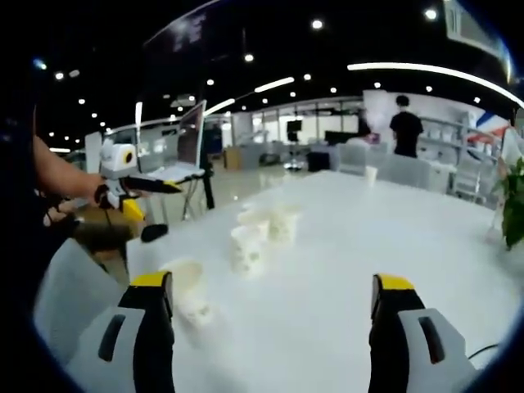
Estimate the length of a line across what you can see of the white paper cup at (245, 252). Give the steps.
Real size ~ 5.6 cm
Opposite edges: (232, 252), (263, 252)
Size in the image = 263 - 232 = 31 px
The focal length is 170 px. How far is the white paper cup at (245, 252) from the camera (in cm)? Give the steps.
Depth = focal length * real size / size in the image = 170 * 5.6 / 31 = 30.7 cm
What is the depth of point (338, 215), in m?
0.523
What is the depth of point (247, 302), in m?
0.247
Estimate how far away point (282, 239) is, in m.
0.407
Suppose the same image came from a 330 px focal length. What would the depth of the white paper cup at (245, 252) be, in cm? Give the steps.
Depth = focal length * real size / size in the image = 330 * 5.6 / 31 = 59.6 cm
